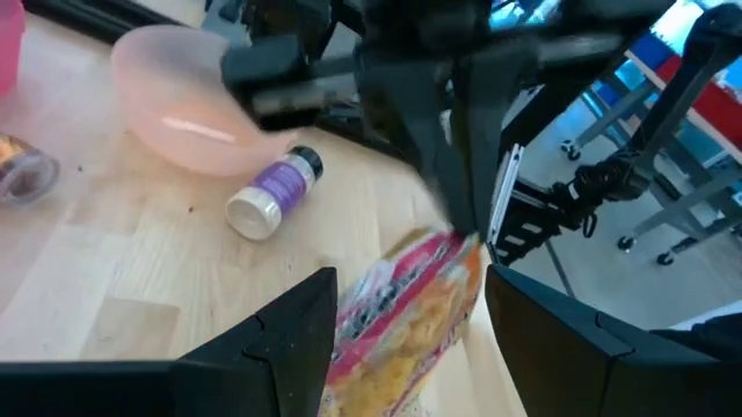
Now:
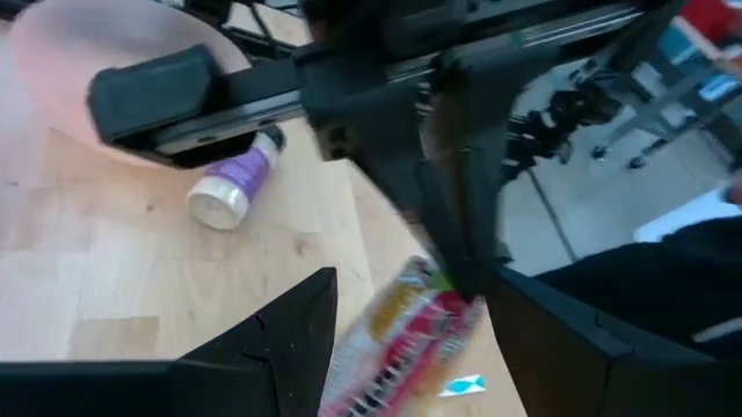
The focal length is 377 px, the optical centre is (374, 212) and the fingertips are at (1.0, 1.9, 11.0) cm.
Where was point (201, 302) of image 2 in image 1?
[222, 302]
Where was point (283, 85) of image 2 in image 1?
[344, 68]
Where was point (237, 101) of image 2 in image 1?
[312, 75]
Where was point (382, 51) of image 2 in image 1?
[417, 45]
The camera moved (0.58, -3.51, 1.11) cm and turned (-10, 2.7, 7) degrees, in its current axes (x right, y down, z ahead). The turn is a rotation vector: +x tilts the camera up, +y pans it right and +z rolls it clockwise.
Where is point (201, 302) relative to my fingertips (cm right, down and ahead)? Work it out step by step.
Match in image 1: (222, 302)
Lens distortion: small
With the camera's turn undone = (222, 302) rotated by (10, -2.7, -7) degrees = (214, 254)
Shift in y = 254 - 302 = -48 px
Pixels from centre = 254 - 212 = 42 px
Depth = (focal length * move down - pixels from centre * move ahead) / shift = (377 * (-3.51) - 42 * 1.11) / (-48) = (-1323.27 - 46.62) / (-48) = -1369.89 / (-48) = 28.5 cm
Right of the camera ≈ -13.2 cm
Down from the camera ≈ 6.9 cm
From the fingertips = (right, down, depth) - fingertips = (-13.2, 6.9, 28.5) - (1.0, 1.9, 11.0) = (-14.2, 5.0, 17.5) cm
Would the fingertips close on that exact spot? no
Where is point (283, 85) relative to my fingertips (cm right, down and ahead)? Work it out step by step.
Match in image 1: (344, 68)
Lens distortion: small
With the camera's turn undone = (344, 68) rotated by (10, -2.7, -7) degrees = (299, -8)
Shift in y = -8 - 85 = -93 px
Pixels from centre = -8 - 212 = -220 px
Depth = (focal length * move down - pixels from centre * move ahead) / shift = (377 * (-3.51) - (-220) * 1.11) / (-93) = (-1323.27 - (-244.2)) / (-93) = -1079.07 / (-93) = 11.6 cm
Right of the camera = (x - centre x) * depth / focal length = (283 - 374) * 11.6 / 377 = -2.8 cm
Down from the camera = (y - centre y) * depth / focal length = (85 - 212) * 11.6 / 377 = -3.9 cm
From the fingertips = (right, down, depth) - fingertips = (-2.8, -3.9, 11.6) - (1.0, 1.9, 11.0) = (-3.8, -5.8, 0.6) cm
Would the fingertips close on that exact spot? no
